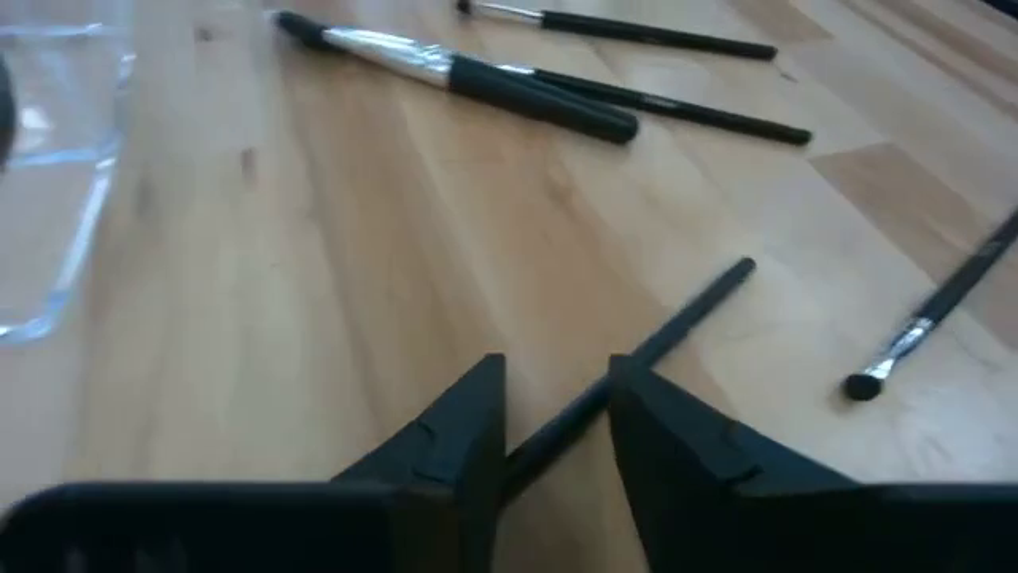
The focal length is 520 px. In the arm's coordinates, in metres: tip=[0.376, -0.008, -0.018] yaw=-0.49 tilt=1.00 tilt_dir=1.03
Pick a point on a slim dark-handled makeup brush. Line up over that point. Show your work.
Slim dark-handled makeup brush: pixel (676, 333)
Going straight down, the gripper lands at: (560, 381)
Error right in the image ≈ 0.027 m
Error up in the image ≈ 0.011 m
Image right, in the arm's axes = (cos(yaw), sin(yaw)) = (cos(-0.49), sin(-0.49)) = (0.882, -0.471)
Image up, in the arm's axes = (-sin(yaw), cos(yaw)) = (0.471, 0.882)
Move = error right × image right + error up × image up = 0.027 × (0.882, -0.471) + 0.011 × (0.471, 0.882) = (0.029, -0.003) m
Goal = tip + move = (0.376, -0.008) + (0.029, -0.003) = (0.405, -0.011) m
Distance to move = √(0.029² + (-0.003)²) = 0.029 m
Lined up before moving (within 0.02 m)? 0.029 ≥ 0.02, so no
